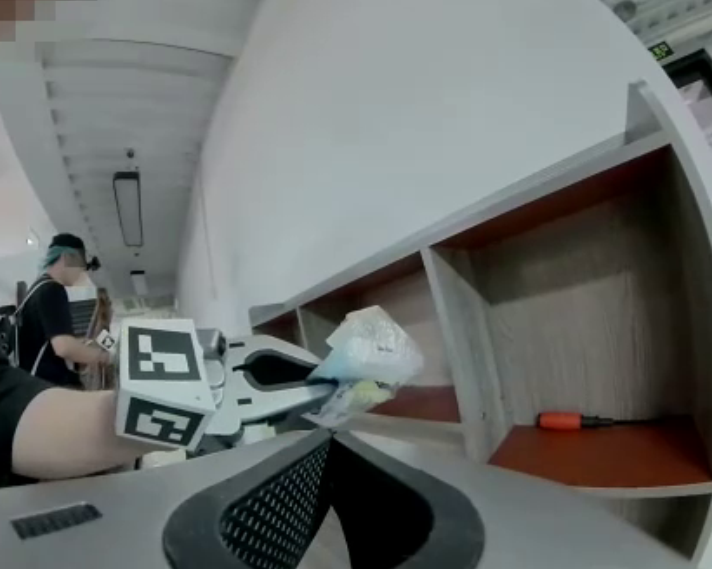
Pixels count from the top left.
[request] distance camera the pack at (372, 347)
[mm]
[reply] 225
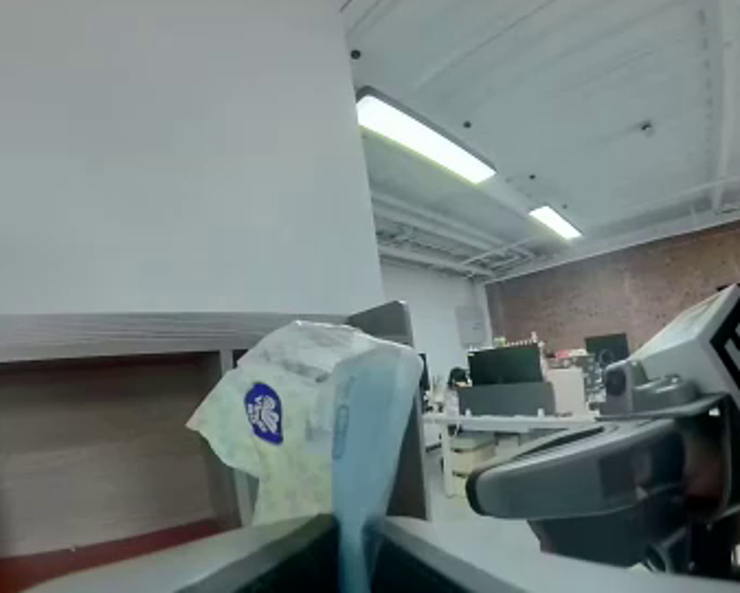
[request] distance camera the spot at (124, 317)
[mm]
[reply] 325
